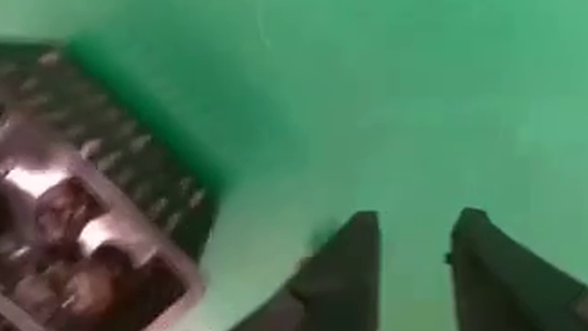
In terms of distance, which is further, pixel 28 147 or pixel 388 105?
pixel 28 147

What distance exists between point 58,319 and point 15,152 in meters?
0.073

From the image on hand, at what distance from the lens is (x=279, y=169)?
21.5cm

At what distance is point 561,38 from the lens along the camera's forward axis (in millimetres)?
163

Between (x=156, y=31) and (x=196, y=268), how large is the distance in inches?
3.25

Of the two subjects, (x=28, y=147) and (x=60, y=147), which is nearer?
(x=60, y=147)

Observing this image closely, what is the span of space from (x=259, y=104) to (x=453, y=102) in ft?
0.219

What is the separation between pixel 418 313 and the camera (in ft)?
0.729

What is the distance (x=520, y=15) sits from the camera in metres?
0.165

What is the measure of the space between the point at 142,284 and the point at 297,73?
0.373ft

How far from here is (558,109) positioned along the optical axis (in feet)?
0.558

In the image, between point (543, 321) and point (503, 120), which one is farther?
point (503, 120)

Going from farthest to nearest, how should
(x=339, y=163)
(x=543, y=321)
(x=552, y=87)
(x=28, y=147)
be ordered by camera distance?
(x=28, y=147) > (x=339, y=163) > (x=552, y=87) > (x=543, y=321)

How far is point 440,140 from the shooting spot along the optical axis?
0.190 m

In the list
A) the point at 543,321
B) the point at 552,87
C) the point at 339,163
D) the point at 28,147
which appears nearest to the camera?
the point at 543,321

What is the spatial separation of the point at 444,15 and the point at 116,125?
0.118 m

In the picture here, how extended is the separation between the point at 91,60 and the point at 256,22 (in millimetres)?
67

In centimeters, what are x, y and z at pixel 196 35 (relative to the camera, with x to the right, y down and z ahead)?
(-3.3, -4.5, 20.5)

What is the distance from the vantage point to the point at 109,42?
0.218 metres

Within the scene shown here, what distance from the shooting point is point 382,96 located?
191mm

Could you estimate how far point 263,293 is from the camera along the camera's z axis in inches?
9.48

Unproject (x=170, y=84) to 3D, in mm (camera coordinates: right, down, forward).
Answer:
(-43, -29, 216)

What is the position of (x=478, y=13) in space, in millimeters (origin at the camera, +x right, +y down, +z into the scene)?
(55, -45, 169)
